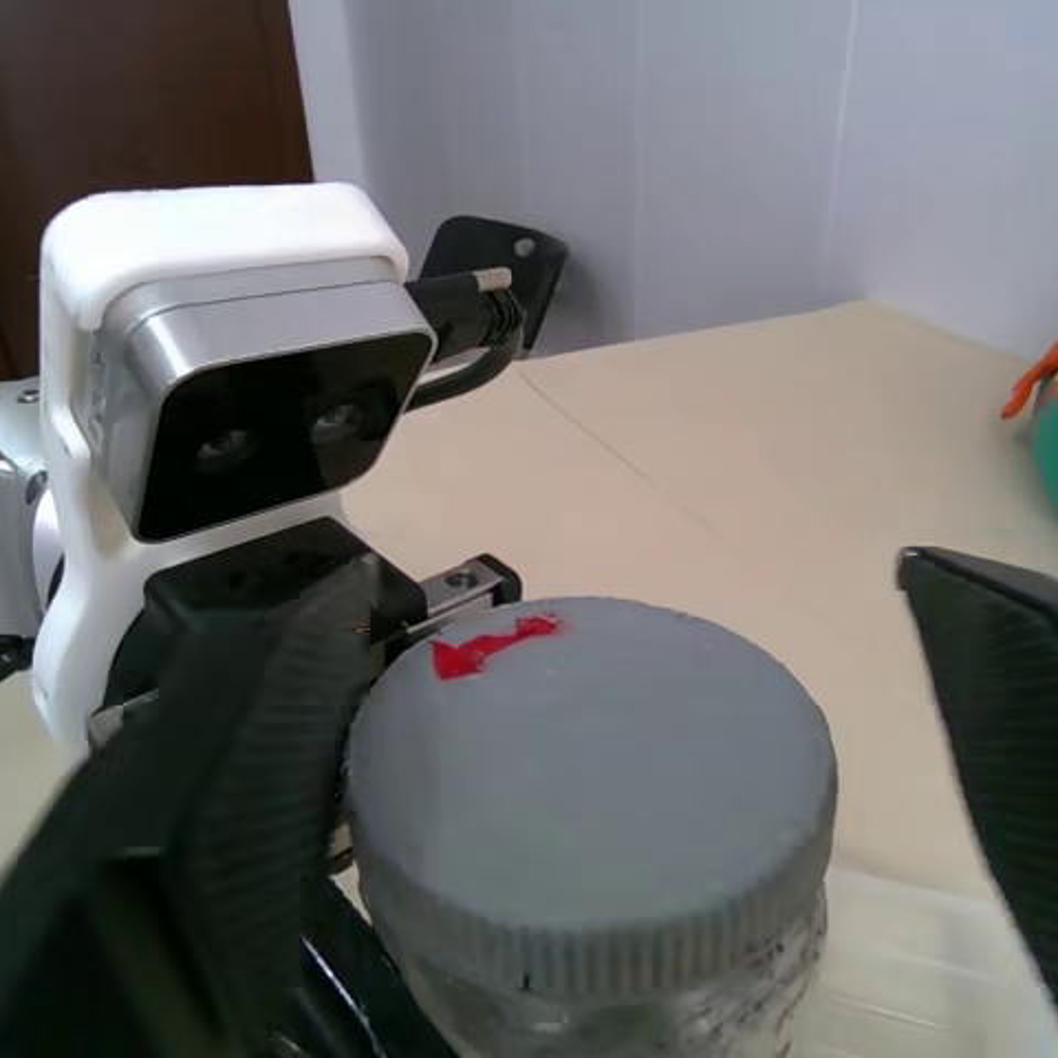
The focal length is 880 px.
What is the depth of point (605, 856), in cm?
7.6
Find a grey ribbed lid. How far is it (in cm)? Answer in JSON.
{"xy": [594, 816], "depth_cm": 8.0}
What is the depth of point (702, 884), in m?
0.073
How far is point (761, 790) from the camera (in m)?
0.082
